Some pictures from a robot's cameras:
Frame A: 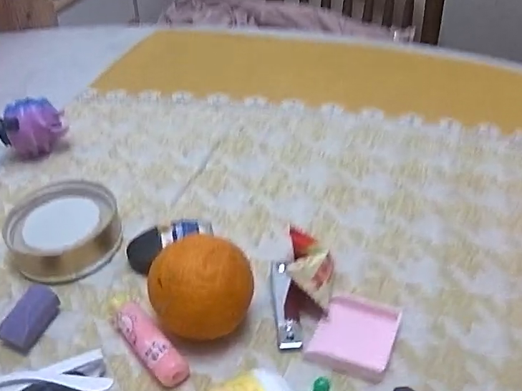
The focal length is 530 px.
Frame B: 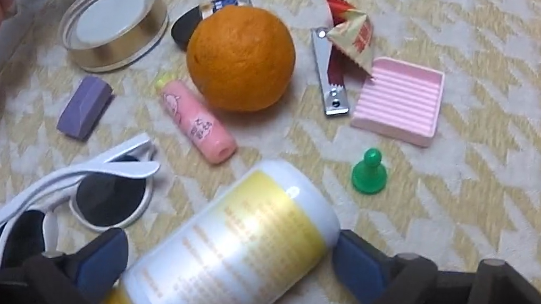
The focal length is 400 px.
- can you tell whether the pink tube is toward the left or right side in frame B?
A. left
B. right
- A. left
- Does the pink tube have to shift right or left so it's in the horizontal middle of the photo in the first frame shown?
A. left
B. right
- B. right
